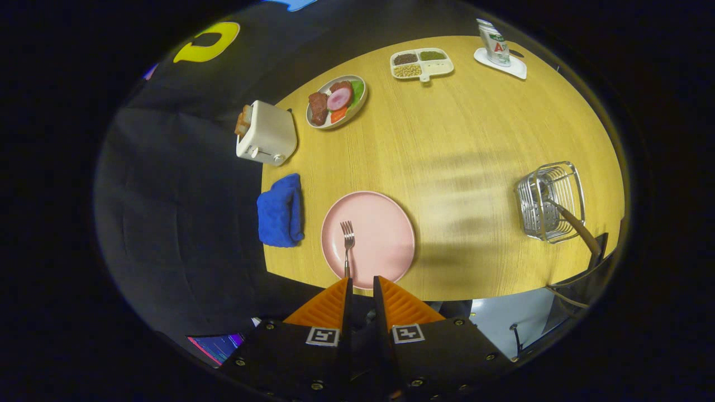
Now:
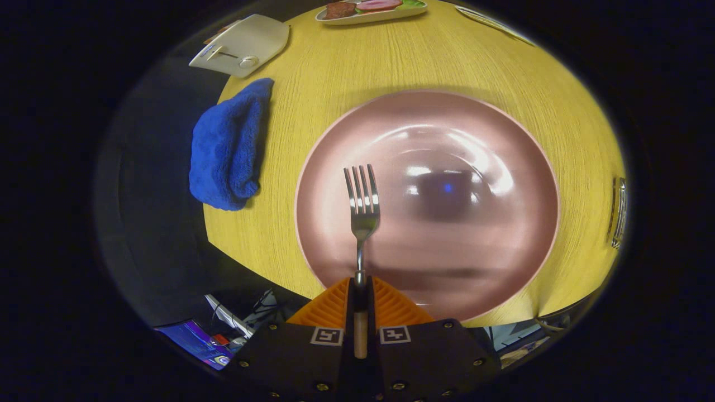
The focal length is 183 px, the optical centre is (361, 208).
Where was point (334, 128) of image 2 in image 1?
[331, 211]
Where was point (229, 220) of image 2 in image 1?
[286, 254]
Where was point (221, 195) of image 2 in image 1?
[286, 240]
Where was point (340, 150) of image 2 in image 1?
[335, 219]
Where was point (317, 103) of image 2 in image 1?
[324, 195]
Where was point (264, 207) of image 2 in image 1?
[307, 244]
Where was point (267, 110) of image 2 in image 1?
[301, 195]
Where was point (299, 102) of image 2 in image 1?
[317, 193]
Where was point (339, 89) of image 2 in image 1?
[332, 187]
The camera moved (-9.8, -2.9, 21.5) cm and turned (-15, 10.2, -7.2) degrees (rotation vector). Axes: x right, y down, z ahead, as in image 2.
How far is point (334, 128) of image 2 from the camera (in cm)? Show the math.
Match in image 1: (331, 211)
Lens distortion: too large to triangulate
Estimated depth ≈ 12.0 cm
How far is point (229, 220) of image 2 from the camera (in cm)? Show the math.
Match in image 1: (286, 254)
Lens distortion: too large to triangulate
Estimated depth ≈ 24.0 cm
